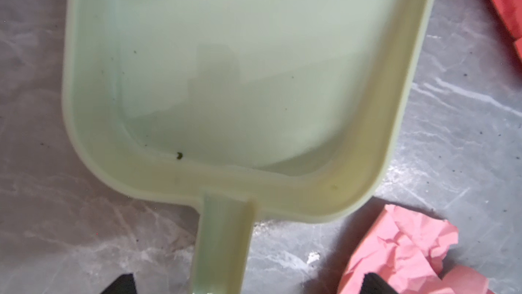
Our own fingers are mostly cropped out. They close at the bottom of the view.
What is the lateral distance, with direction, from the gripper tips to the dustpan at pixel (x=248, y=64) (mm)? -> 1 right
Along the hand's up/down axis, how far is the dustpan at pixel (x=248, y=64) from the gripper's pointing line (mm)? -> 70 up
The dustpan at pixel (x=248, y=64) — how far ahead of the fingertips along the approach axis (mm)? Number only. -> 49
